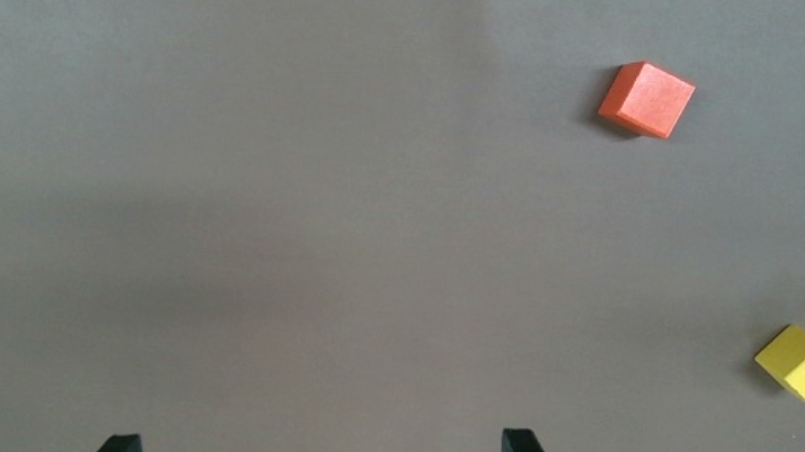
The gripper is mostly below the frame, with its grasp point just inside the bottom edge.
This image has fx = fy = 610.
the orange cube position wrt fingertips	Right by 24 cm; up by 13 cm; forward by 35 cm.
